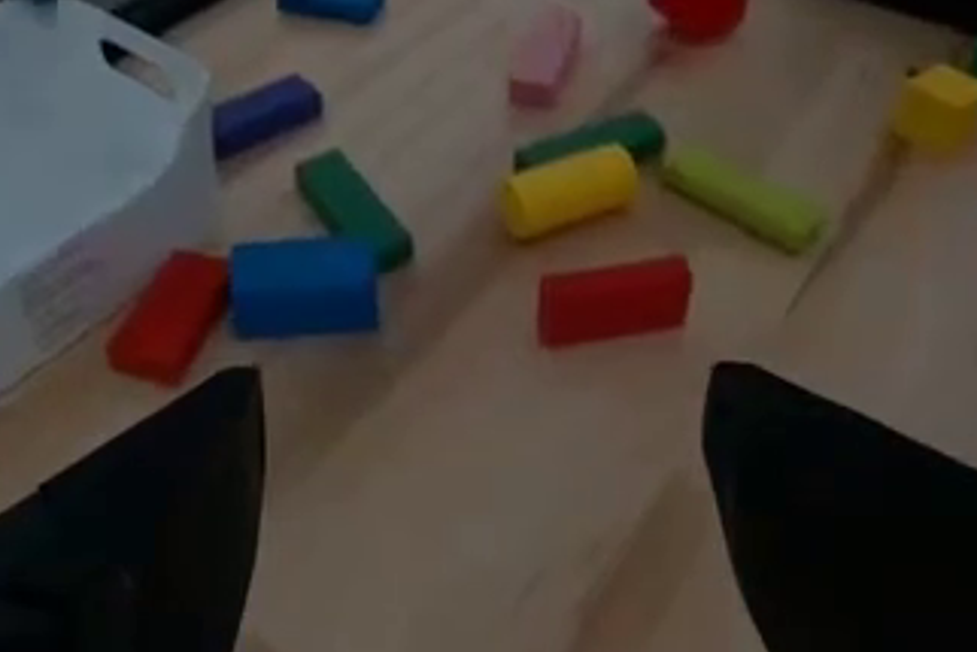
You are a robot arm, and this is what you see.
**Question:** Turn the picture a quarter turn clockwise: would the red bar block at (x=602, y=301) be below or above the green bar at (x=332, y=186)?
**Answer:** below

**Question:** To push the green bar at (x=332, y=186) closer to the yellow cylinder at (x=574, y=189), which way in the camera image should the gripper shove it, left or right?
**Answer:** right

